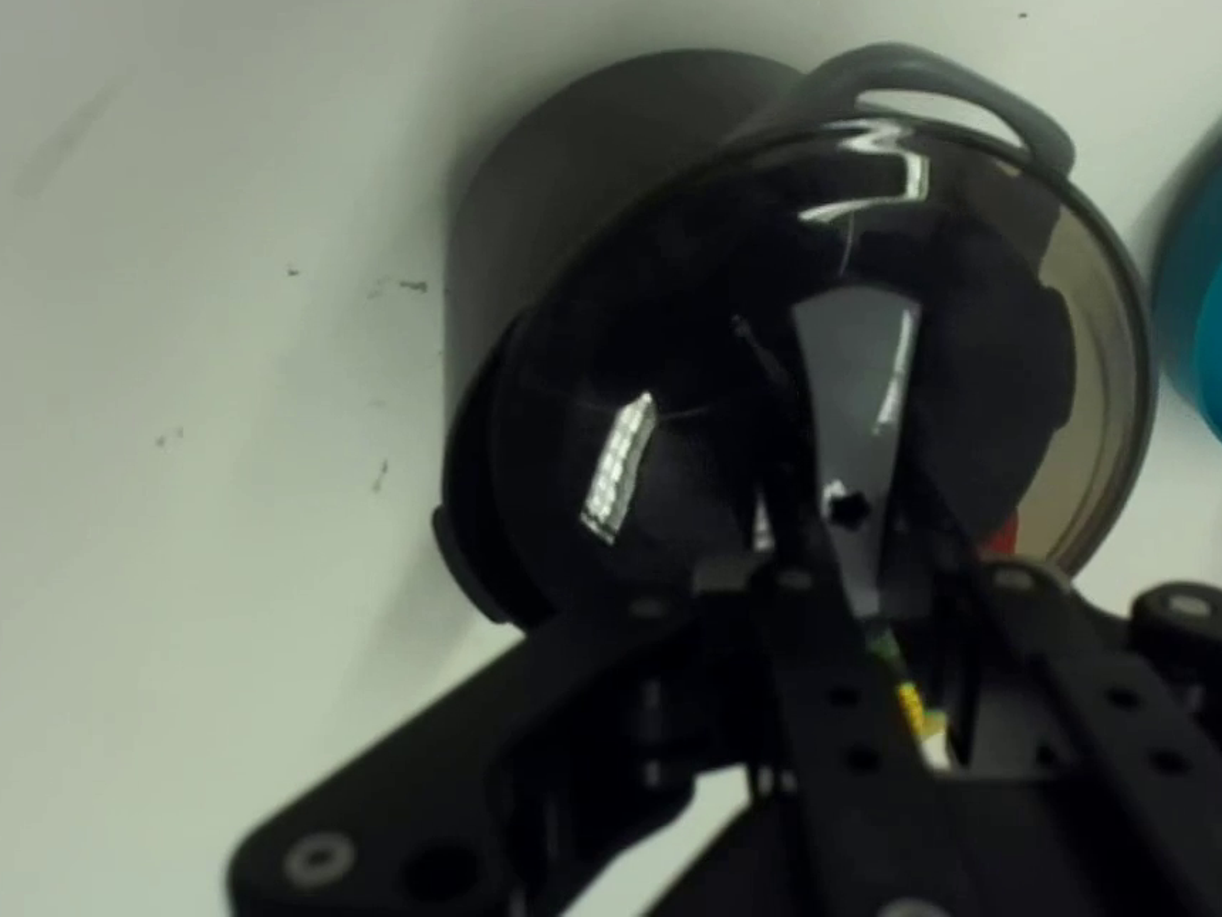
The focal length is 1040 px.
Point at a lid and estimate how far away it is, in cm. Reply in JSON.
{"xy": [837, 343], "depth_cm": 15.6}
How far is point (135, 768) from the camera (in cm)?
32.5
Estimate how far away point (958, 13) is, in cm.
23.6
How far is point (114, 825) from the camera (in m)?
0.337
